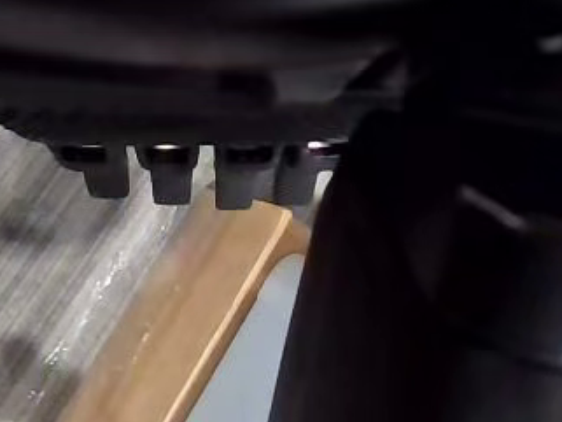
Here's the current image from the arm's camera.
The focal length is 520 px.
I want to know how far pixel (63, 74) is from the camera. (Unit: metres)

0.059

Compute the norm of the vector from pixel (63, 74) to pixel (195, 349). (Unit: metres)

0.569

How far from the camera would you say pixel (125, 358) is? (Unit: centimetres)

65.7

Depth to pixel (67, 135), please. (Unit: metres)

0.083

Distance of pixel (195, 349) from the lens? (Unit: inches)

23.4

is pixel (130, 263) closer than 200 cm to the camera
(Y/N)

Y

